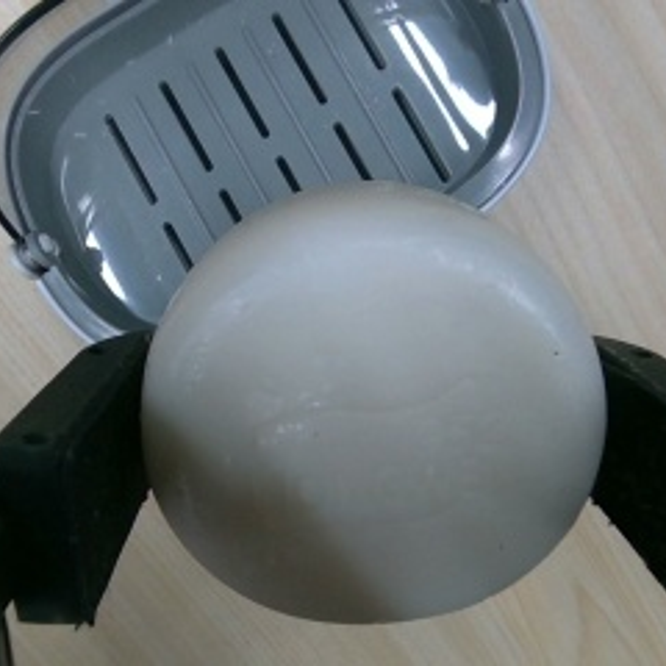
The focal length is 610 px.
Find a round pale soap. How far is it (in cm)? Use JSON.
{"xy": [376, 409], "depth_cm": 7.5}
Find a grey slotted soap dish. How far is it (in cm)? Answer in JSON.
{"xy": [162, 112], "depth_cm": 16.9}
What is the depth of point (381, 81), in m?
0.170
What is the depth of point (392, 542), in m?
0.080
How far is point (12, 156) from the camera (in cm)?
16.0
